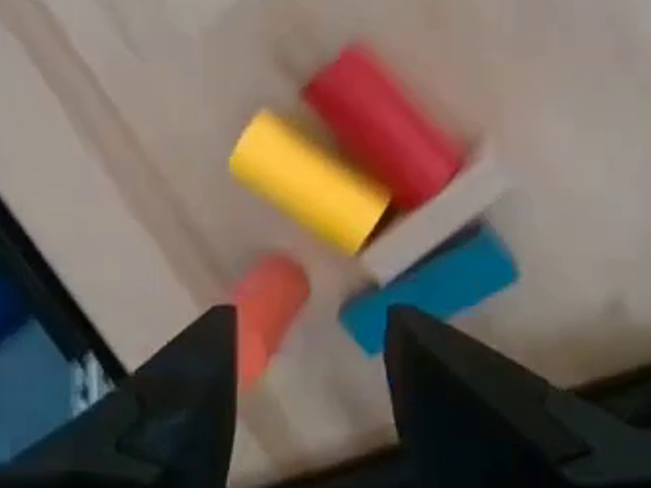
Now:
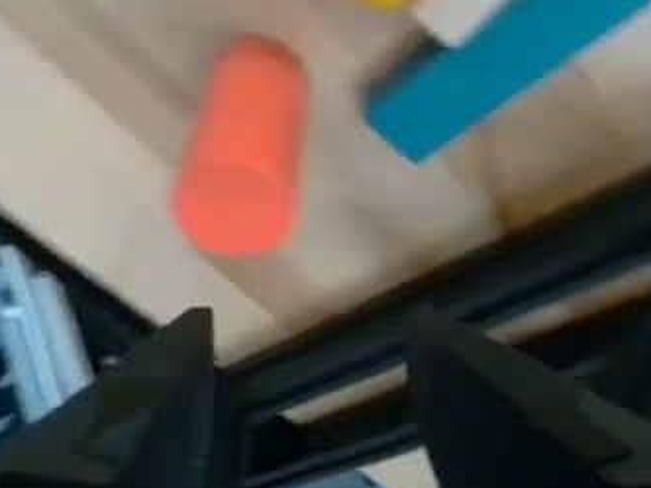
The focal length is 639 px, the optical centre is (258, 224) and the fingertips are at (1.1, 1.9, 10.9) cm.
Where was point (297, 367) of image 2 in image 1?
out of view
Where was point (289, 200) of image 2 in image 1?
[274, 361]
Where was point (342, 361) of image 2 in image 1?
out of view
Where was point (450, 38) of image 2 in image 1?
[383, 281]
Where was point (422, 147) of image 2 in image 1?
[376, 345]
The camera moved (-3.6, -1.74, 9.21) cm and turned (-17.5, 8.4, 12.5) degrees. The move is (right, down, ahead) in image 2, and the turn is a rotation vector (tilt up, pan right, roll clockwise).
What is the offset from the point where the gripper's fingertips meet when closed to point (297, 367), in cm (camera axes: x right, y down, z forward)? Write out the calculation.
Match in image 1: out of view, so can't triangulate
Depth by eye ≈ 25.2 cm
Right of the camera = (x − centre x) × depth / focal length = (297 − 258) × 25.2 / 639 = 1.5 cm
Down from the camera = (y − centre y) × depth / focal length = (367 − 224) × 25.2 / 639 = 5.6 cm
Offset = (right, down, depth) − fingertips = (1.5, 5.6, 25.2) − (1.1, 1.9, 10.9) = (0.4, 3.7, 14.3) cm
Between the fingers? no
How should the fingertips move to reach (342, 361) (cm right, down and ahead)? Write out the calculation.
Match in image 1: out of view, so can't triangulate
Depth by eye ≈ 24.0 cm
Right of the camera = (x − centre x) × depth / focal length = (342 − 258) × 24.0 / 639 = 3.2 cm
Down from the camera = (y − centre y) × depth / focal length = (361 − 224) × 24.0 / 639 = 5.1 cm
Offset = (right, down, depth) − fingertips = (3.2, 5.1, 24.0) − (1.1, 1.9, 10.9) = (2.1, 3.2, 13.1) cm
Between the fingers? no
